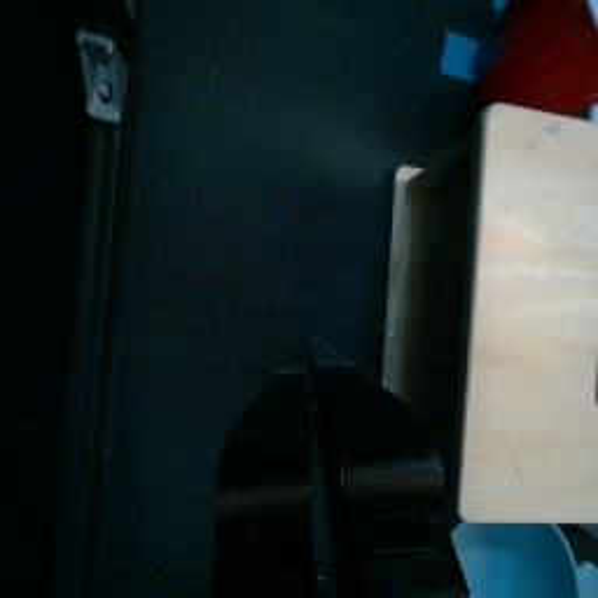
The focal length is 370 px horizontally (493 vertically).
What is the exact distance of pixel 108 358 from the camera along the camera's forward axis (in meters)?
0.282

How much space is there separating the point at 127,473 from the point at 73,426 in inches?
1.92

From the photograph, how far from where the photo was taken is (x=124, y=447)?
286mm

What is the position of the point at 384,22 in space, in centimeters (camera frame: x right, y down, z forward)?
(7.3, -17.8, 30.9)

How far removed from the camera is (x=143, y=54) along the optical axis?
288 mm

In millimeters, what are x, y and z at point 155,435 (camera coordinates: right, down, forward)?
(-114, 81, 288)

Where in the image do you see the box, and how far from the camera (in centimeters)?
(536, 281), 19.0 centimeters

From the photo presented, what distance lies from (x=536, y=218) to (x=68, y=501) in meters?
0.338

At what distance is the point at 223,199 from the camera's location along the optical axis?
0.971 feet

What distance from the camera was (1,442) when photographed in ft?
0.653

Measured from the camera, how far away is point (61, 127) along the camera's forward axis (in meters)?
0.232

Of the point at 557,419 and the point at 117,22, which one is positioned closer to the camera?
the point at 557,419

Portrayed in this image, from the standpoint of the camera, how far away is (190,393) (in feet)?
0.957

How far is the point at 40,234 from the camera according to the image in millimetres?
219

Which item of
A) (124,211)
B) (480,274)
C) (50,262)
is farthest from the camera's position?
(124,211)

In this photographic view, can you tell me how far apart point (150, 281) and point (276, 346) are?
0.354 feet

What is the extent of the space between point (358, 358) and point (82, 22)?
0.883ft
